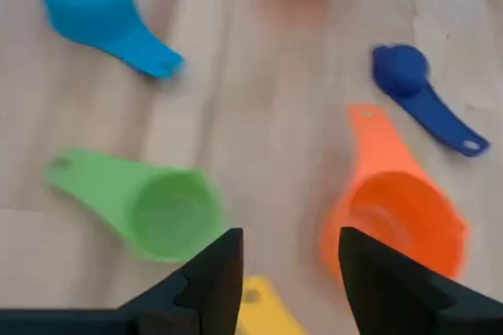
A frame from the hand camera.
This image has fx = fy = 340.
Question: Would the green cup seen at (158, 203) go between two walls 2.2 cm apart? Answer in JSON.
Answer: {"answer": false}

